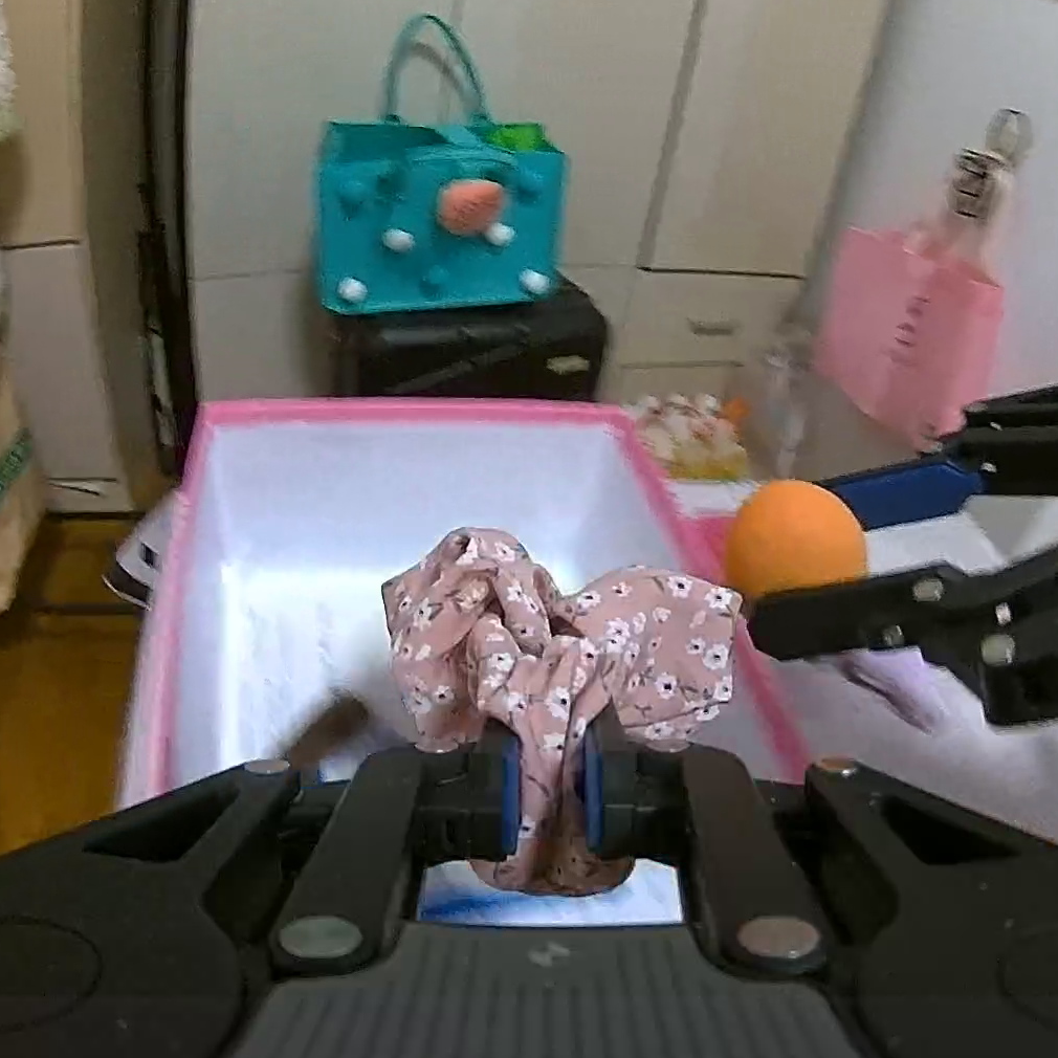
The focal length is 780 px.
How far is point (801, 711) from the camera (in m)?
0.398
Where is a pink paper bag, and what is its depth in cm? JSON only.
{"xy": [913, 321], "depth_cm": 100.3}
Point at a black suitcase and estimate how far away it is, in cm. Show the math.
Location: (475, 348)
Opposite edges: (334, 339), (610, 339)
Span in pixels = 610 - 334 = 276 px
Physical span ≈ 35.7 cm
Depth = focal length · physical span / span in pixels = 780 · 35.7 / 276 = 100.9 cm
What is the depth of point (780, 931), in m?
0.060
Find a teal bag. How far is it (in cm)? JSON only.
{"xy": [440, 223], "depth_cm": 82.4}
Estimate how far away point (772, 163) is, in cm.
114.1
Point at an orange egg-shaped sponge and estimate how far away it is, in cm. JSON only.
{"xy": [796, 534], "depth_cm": 18.7}
